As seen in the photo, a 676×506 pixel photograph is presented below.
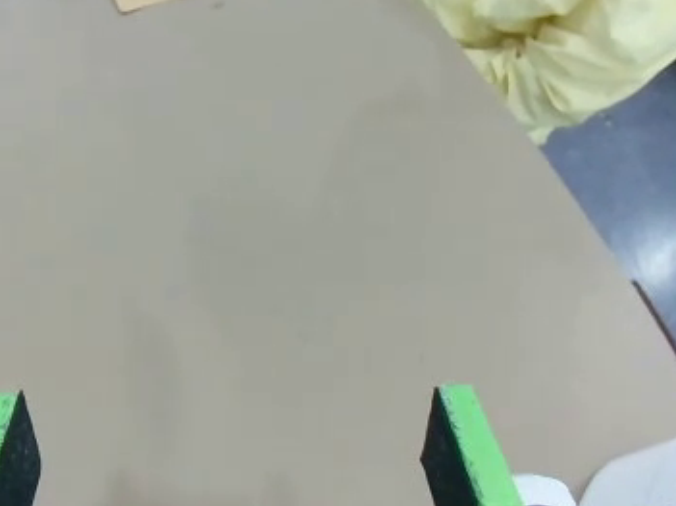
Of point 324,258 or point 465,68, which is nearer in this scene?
point 324,258

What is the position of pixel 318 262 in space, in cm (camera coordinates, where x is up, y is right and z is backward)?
(-0.7, -1.4, -52.2)

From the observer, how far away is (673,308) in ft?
5.59

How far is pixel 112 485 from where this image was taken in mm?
426

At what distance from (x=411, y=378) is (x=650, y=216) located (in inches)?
60.78

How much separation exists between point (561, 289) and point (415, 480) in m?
0.20

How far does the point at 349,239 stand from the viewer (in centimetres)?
53.6

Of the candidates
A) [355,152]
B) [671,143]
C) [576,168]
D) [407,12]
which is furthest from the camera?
[671,143]

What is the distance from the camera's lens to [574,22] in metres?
0.64

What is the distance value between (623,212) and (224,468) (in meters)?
1.60

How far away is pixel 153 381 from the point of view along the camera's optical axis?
1.510 feet

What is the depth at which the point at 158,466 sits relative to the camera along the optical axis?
43.9 centimetres

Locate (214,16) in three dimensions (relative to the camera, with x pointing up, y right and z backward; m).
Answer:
(0.213, -0.108, -0.597)

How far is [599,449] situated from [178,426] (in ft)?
1.05

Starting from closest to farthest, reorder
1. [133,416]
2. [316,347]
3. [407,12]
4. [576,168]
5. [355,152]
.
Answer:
[133,416]
[316,347]
[355,152]
[407,12]
[576,168]

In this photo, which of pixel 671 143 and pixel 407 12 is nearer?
pixel 407 12

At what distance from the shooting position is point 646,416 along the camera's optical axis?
53.3cm

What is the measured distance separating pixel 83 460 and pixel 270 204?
23.5 centimetres

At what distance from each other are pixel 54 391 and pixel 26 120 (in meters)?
0.22

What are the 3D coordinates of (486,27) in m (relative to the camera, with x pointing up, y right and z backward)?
(0.250, 0.172, -0.751)

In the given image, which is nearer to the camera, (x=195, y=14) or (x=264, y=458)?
(x=264, y=458)

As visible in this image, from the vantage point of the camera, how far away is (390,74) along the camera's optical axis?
610 millimetres

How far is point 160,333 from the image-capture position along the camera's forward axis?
47.5 cm
